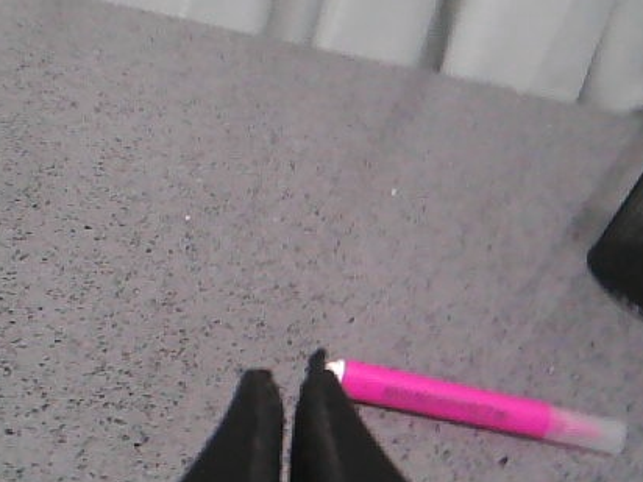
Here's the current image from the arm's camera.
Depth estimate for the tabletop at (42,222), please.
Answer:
From the viewpoint of this photo, the tabletop at (42,222) is 358 mm away.
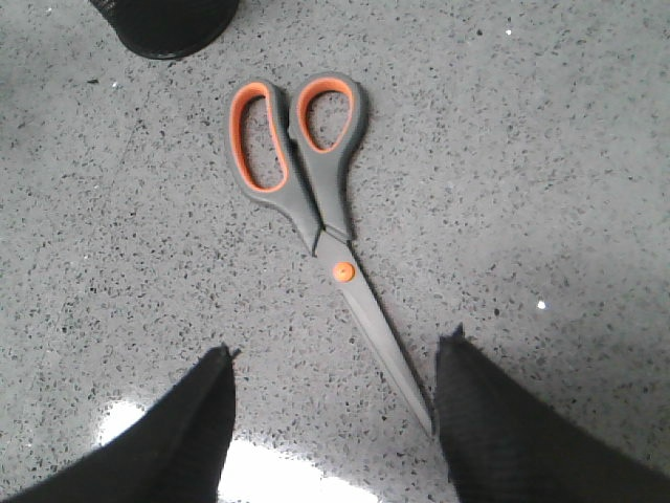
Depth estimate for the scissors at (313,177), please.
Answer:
From the viewpoint of this photo, the scissors at (313,177) is 260 mm away.
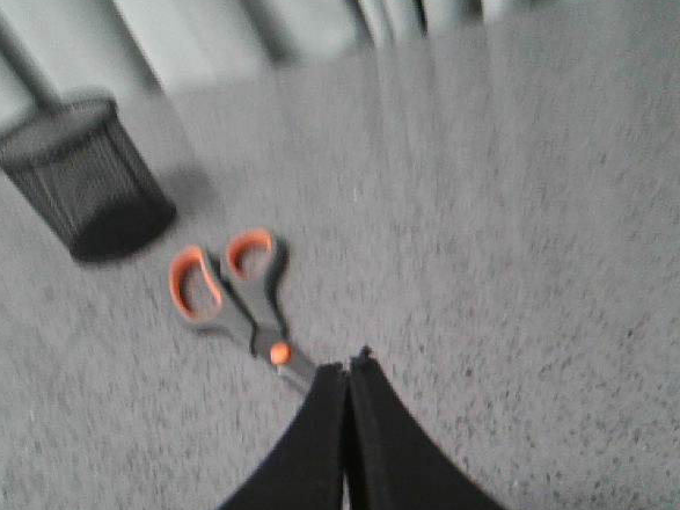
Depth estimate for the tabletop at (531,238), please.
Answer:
From the viewpoint of this photo, the tabletop at (531,238) is 312 mm away.
